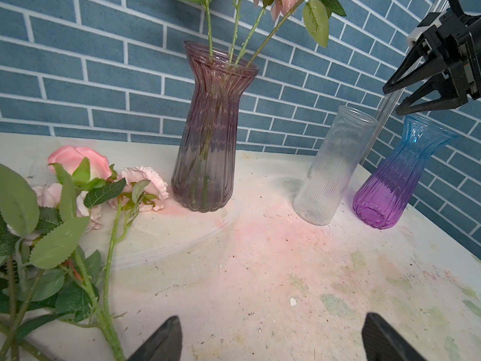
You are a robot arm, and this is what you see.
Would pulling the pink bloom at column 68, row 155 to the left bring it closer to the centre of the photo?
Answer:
no
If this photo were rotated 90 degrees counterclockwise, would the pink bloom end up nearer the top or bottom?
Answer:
bottom
